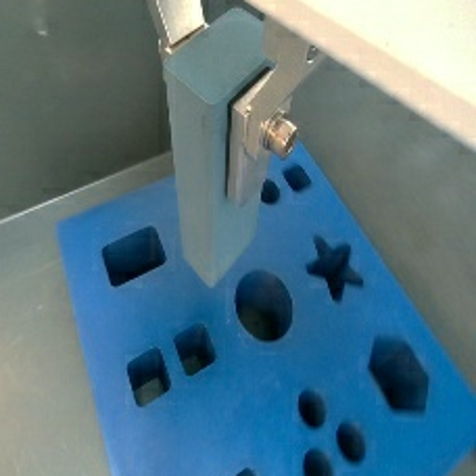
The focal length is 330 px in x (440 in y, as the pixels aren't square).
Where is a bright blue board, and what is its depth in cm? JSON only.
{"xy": [239, 414], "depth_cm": 20.0}
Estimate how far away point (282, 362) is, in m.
0.22
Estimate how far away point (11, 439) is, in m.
0.23
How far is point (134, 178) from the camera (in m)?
0.34
